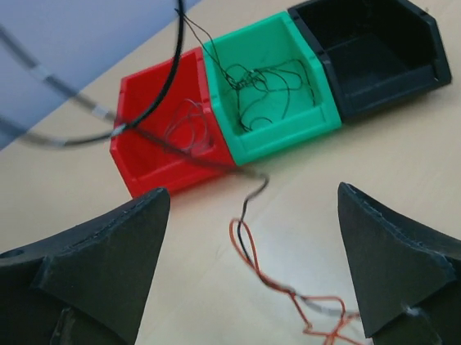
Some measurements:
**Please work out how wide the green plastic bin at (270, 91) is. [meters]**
Approx. 0.120 m

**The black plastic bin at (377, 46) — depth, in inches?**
Approx. 17.2 in

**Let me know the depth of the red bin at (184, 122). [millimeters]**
Approx. 458 mm

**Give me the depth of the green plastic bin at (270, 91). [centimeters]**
Approx. 44.4 cm

